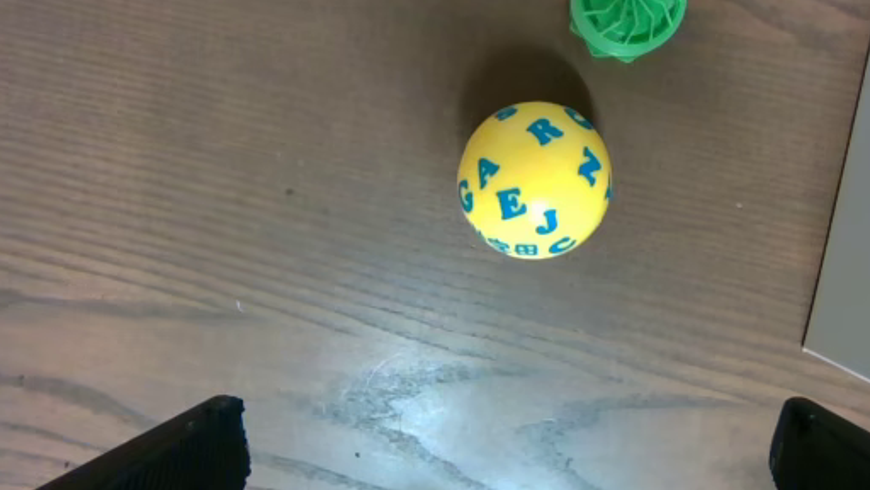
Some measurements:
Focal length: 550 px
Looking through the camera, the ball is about 20.8 centimetres away.
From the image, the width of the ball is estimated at 6.0 centimetres.
